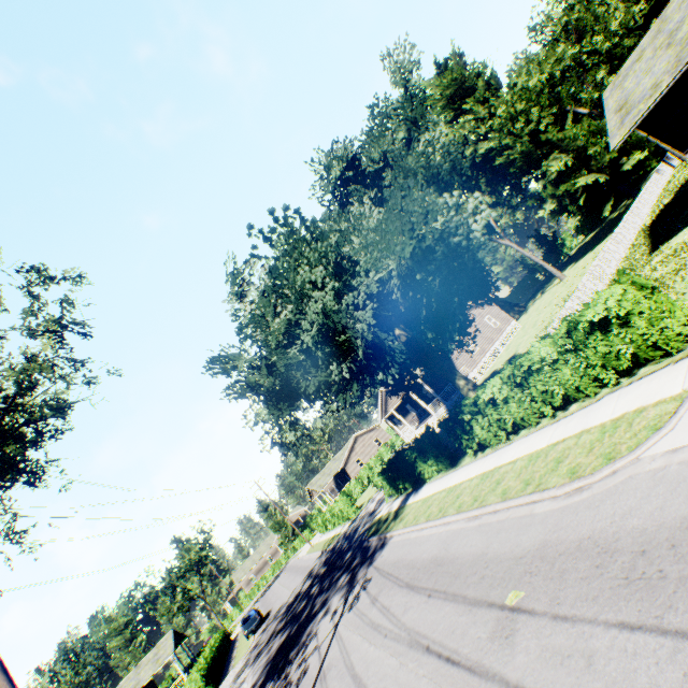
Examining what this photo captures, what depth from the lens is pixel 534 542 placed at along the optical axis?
730 centimetres

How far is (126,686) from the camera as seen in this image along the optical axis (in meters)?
41.2

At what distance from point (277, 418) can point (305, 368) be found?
3.09 metres

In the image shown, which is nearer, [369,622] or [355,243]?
[369,622]

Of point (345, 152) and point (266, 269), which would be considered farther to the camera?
point (345, 152)

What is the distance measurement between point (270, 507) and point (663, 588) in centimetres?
7440

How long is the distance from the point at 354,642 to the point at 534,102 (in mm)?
43149

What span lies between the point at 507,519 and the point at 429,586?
121 inches

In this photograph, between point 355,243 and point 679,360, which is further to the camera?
point 355,243

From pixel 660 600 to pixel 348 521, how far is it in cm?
3429

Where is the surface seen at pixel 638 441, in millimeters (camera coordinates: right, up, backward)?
(5786, -1915, -6770)

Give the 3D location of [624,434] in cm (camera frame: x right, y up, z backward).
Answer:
(595, -193, -731)

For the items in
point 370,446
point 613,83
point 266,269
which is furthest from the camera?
point 370,446

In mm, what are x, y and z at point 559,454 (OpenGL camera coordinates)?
(5649, -2888, -9016)

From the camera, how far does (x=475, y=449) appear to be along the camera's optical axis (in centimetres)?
1639

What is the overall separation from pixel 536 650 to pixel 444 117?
51.0 metres

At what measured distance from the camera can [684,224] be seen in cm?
1567

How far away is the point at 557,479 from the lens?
816cm

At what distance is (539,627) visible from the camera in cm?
553

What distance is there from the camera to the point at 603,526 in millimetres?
5977

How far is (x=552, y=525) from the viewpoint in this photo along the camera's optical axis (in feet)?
23.8

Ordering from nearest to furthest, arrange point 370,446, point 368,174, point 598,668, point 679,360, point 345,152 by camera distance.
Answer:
point 598,668 → point 679,360 → point 345,152 → point 368,174 → point 370,446

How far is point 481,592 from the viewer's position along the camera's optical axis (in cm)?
753
